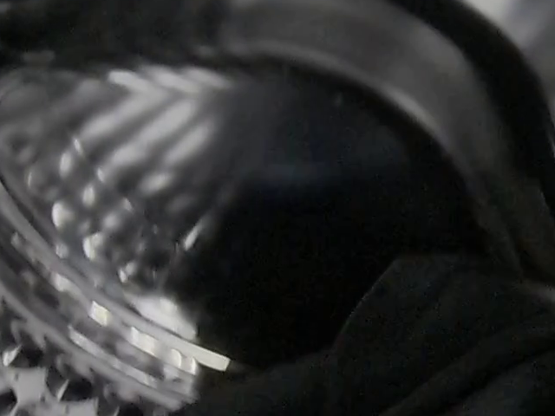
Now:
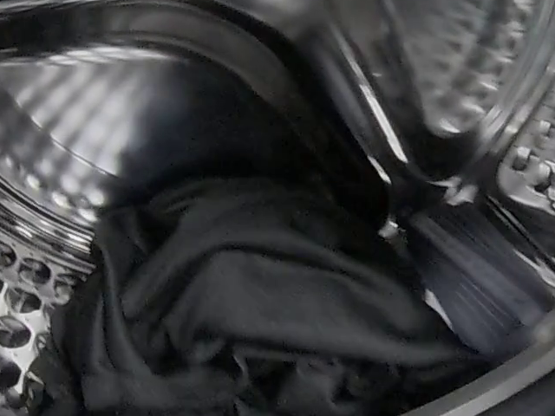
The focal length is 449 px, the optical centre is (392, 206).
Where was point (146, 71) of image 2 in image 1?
[266, 110]
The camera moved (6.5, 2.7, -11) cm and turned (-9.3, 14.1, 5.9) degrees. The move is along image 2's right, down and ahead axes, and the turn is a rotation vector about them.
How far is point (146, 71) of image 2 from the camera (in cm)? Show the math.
Same point in image 1: (266, 110)
Lens distortion: too large to triangulate
Depth by eye ≈ 25.1 cm
